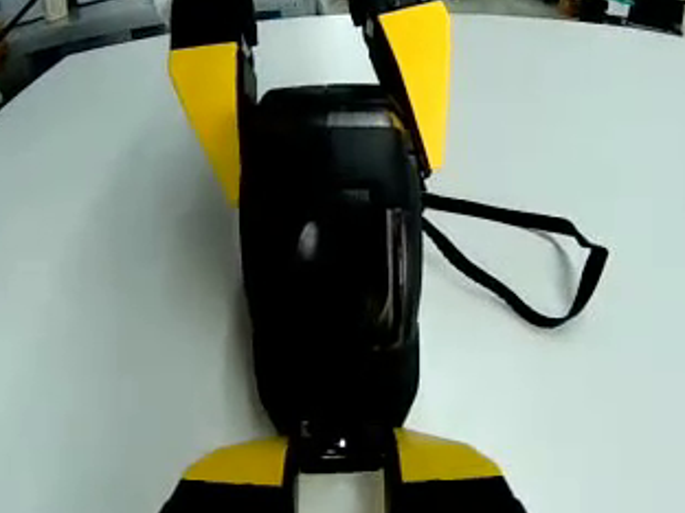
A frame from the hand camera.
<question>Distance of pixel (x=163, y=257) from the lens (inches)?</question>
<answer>8.0 inches</answer>
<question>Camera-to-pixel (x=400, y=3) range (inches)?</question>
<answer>4.7 inches</answer>
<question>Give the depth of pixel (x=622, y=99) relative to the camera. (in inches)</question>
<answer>12.9 inches</answer>
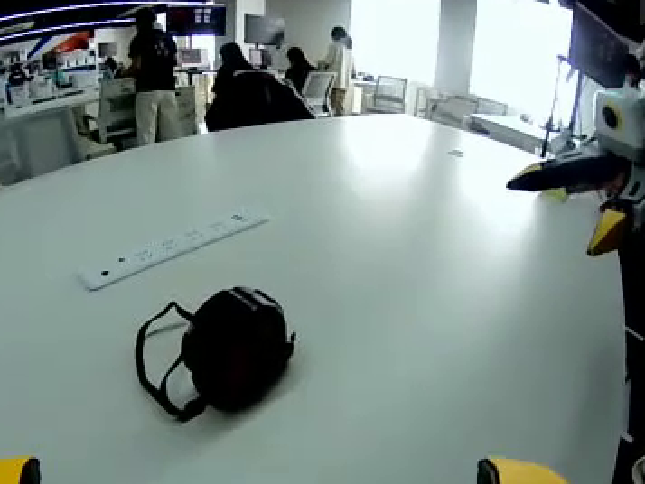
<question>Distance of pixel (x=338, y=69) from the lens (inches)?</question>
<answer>160.3 inches</answer>
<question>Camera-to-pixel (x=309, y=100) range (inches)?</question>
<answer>145.2 inches</answer>
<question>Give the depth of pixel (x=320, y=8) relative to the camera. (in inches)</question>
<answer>233.6 inches</answer>
